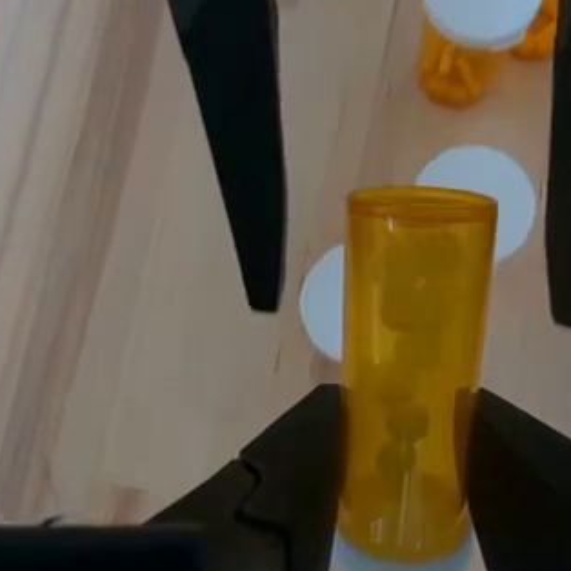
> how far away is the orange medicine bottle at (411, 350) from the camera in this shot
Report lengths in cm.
Depth: 8.7 cm.
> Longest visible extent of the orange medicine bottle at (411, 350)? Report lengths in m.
Somewhere around 0.060 m.
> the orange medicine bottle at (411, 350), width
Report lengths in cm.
Maybe 2.1 cm.
